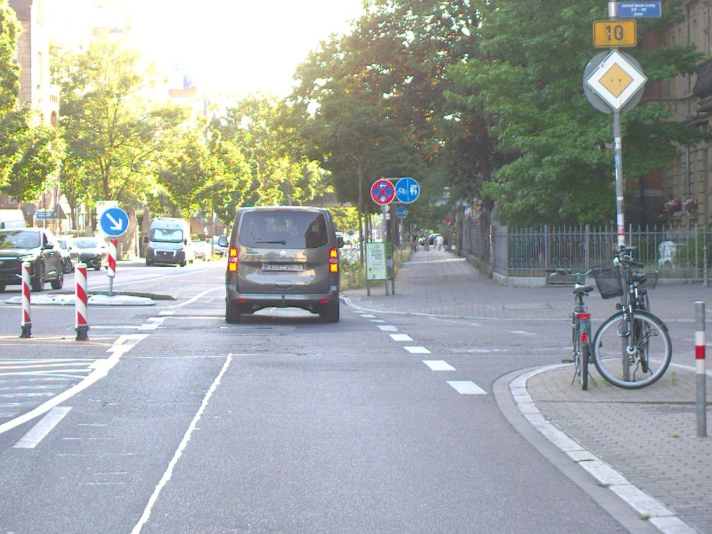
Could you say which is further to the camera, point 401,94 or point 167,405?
point 401,94

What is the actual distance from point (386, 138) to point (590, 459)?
47989mm

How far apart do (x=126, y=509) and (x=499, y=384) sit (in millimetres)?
9115

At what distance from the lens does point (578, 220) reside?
2147 inches

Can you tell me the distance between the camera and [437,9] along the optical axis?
58.8m

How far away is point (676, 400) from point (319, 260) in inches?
603

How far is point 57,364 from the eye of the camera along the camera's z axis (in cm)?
2125

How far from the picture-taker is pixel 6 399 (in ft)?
56.6

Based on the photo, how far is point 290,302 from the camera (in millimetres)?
32510

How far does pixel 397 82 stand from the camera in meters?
67.1

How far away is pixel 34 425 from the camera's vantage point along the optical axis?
1500 cm

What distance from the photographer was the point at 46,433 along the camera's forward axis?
47.6 ft

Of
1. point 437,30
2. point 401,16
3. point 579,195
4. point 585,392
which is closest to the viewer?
point 585,392

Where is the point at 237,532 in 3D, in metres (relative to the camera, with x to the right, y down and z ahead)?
(-0.59, 1.32, 10.14)

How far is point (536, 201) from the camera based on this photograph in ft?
167

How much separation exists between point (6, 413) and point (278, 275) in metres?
16.0

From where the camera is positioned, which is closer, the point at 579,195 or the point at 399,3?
the point at 579,195

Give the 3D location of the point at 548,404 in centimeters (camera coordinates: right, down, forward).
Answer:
(164, 116, 1736)

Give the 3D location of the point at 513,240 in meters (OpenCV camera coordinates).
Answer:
(4.26, -0.72, 55.21)

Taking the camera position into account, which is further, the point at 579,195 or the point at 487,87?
the point at 487,87

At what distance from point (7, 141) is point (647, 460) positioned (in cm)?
6157

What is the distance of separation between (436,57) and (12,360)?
4543 centimetres

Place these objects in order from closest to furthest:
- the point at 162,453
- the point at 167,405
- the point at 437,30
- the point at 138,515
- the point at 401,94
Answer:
the point at 138,515, the point at 162,453, the point at 167,405, the point at 437,30, the point at 401,94
